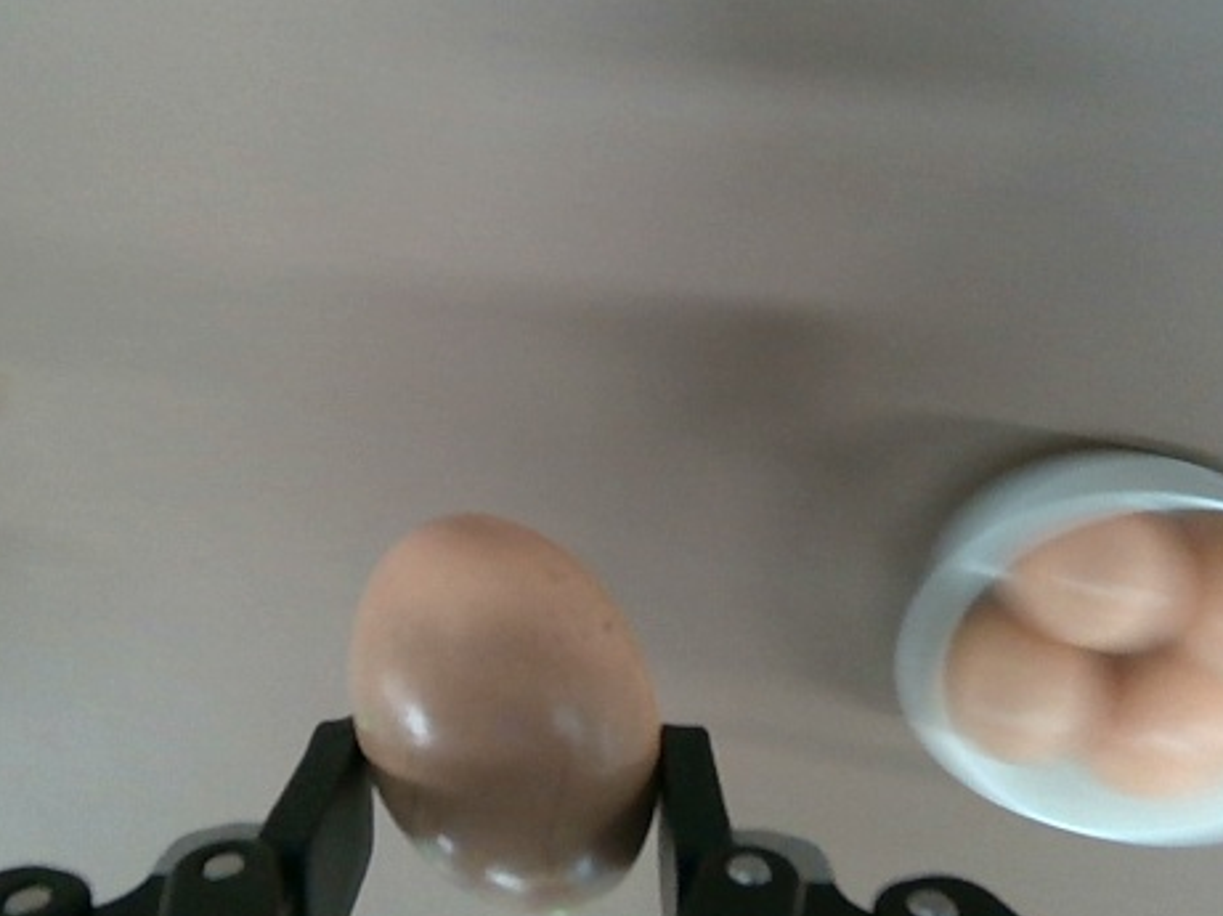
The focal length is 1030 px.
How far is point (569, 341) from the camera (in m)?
0.325
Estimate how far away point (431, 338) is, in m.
0.336
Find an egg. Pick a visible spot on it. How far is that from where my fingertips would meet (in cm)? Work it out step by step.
Where the fingertips would meet: at (520, 781), depth: about 16.4 cm
Egg: at (502, 683), depth: about 14.3 cm
Forward = object depth - fingertip depth = 14.3 - 16.4 = -2.1 cm
Right of the fingertips: about -0.1 cm
Down from the fingertips: about -2.1 cm
Distance = sqrt(forward^2 + right^2 + down^2) = sqrt((-2.1)^2 + (-0.1)^2 + (-2.1)^2) = 3.0 cm
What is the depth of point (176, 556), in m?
0.408
